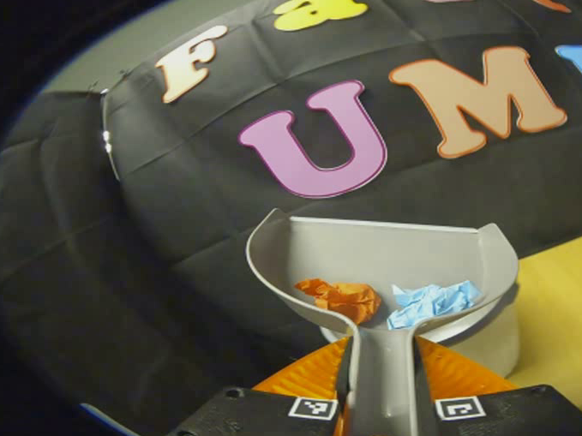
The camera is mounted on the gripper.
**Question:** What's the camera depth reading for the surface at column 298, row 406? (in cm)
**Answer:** 6.5 centimeters

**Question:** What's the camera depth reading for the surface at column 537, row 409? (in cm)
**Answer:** 3.4 centimeters

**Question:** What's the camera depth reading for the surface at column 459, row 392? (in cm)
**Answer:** 6.1 centimeters

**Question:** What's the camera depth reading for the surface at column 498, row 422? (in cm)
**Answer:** 3.6 centimeters

